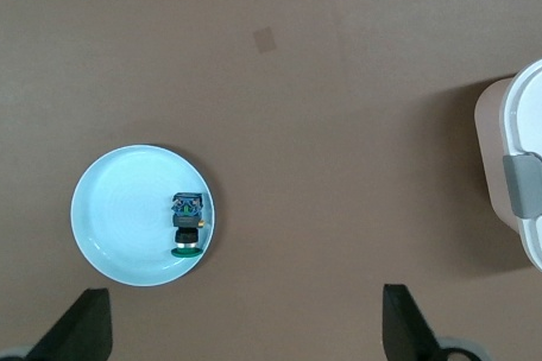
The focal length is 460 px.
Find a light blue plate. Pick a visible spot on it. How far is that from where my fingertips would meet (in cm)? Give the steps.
Where the fingertips would meet: pixel (249, 294), depth ≈ 16.4 cm
Light blue plate: pixel (123, 228), depth ≈ 60.1 cm
Ahead = object depth − fingertip depth = 60.1 − 16.4 = 43.7 cm
Right of the fingertips ≈ -19.3 cm
Down from the fingertips ≈ 8.0 cm
Distance = √(ahead² + right² + down²) = √(43.7² + (-19.3)² + 8.0²) = 48.4 cm
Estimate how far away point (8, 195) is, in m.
0.603
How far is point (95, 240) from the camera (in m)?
0.599
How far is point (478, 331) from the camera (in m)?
0.613
